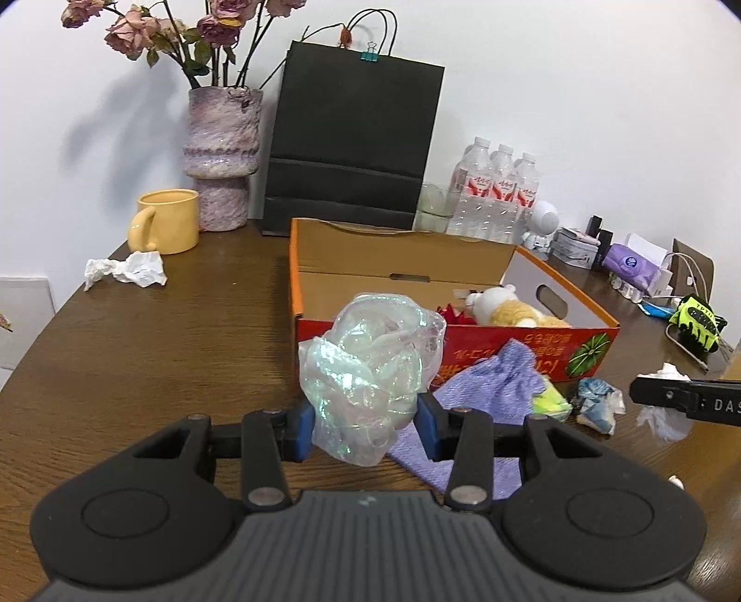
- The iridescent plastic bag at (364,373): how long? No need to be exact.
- I make the iridescent plastic bag at (364,373) about 7 cm.
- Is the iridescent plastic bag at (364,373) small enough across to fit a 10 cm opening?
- yep
